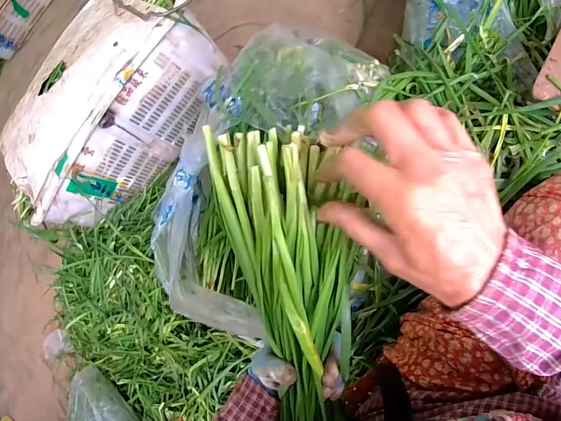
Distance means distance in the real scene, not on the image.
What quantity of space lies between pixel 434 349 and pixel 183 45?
2.630 feet

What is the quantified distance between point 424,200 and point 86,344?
1.181 meters

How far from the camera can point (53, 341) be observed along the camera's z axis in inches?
45.13

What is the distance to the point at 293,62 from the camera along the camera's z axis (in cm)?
63.5

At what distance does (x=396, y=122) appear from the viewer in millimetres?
193

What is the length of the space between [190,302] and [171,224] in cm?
15.7

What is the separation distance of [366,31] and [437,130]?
0.836m

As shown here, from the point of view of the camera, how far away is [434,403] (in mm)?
346

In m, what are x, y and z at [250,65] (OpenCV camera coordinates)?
(-0.059, -0.259, 0.628)

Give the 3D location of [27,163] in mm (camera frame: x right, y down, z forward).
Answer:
(-623, -129, 744)

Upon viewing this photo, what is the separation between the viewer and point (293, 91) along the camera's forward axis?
23.47 inches

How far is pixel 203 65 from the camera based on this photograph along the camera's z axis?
0.864 m

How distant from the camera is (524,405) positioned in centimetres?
27.9

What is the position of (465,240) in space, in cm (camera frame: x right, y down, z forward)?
(9.8, 1.5, 17.9)

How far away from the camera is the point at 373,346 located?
2.044ft

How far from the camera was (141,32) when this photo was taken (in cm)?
70.5

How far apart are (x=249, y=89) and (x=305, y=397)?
0.490 metres
